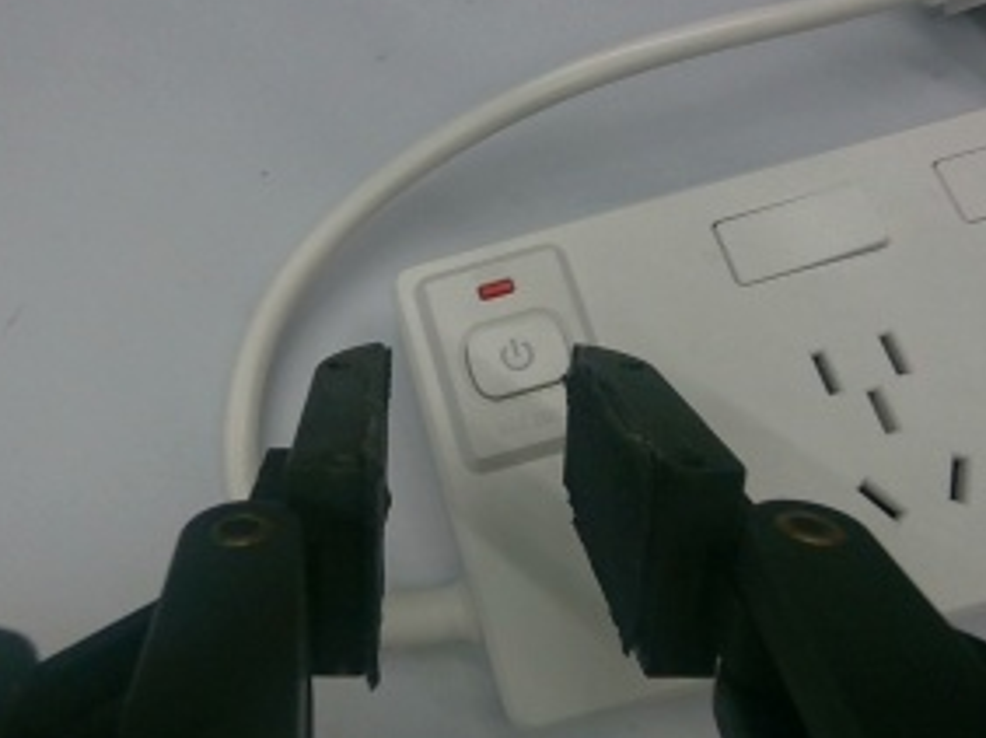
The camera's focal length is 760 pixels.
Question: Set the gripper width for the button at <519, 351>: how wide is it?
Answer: approximately 19 millimeters

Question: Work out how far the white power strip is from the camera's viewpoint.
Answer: approximately 138 millimeters

